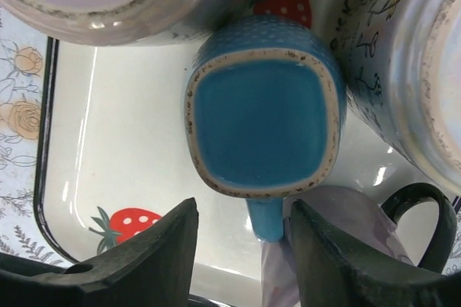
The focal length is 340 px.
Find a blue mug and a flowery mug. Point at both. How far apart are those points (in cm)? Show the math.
Blue mug: at (265, 102), depth ≈ 10.7 cm
Flowery mug: at (452, 48), depth ≈ 8.7 cm
Gap in the image plane ≈ 4.9 cm
Depth gap = 10.7 - 8.7 = 2.0 cm
Total distance = √(gap in the image plane² + depth gap²) = √(4.9² + 2.0²) = 5.3 cm
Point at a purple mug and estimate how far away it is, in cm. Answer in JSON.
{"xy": [344, 206], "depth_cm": 20.0}
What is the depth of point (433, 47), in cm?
8.7
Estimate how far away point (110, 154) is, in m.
0.227
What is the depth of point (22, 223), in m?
0.256
